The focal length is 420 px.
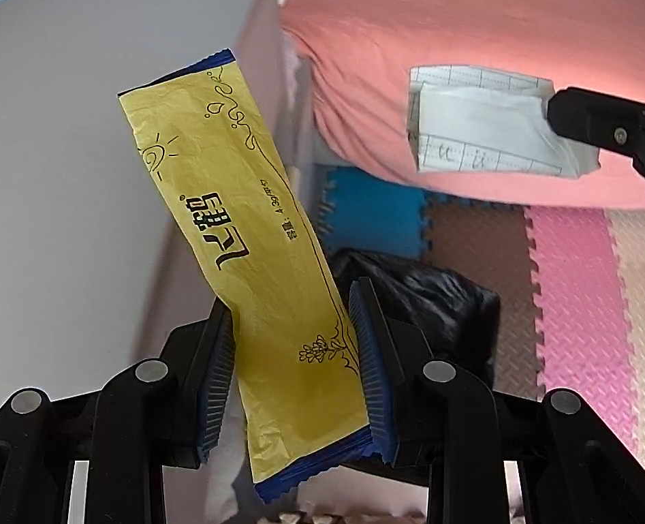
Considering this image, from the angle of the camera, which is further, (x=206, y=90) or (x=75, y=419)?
(x=206, y=90)

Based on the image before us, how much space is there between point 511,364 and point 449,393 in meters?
0.916

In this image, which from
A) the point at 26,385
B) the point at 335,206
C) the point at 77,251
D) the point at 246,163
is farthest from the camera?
the point at 335,206

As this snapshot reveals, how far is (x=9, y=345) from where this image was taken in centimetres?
15.6

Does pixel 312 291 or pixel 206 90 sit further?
pixel 206 90

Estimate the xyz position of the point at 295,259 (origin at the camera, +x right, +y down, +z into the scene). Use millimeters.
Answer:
(-7, -1, 109)

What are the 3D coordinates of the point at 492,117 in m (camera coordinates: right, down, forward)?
(0.067, -0.054, 0.148)

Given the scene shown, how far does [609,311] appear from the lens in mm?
910

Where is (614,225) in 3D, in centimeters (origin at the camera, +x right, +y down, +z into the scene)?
(86.8, -7.4, 102.9)

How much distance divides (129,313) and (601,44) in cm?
105.4

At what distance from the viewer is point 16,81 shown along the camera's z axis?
0.813 ft

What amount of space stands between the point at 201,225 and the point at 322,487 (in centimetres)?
82.0

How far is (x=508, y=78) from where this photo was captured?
0.491ft

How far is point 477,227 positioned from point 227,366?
1036mm

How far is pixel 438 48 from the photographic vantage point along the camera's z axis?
70.7 cm

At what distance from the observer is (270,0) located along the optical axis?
0.322m

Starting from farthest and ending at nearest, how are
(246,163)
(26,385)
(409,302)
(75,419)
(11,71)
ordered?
(409,302) > (11,71) > (26,385) > (246,163) > (75,419)

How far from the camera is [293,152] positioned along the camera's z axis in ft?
2.010

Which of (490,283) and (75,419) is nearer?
(75,419)

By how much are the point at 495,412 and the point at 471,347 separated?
715 mm

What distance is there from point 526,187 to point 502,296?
0.907 feet

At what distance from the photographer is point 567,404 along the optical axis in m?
0.068

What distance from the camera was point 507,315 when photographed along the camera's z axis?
924mm
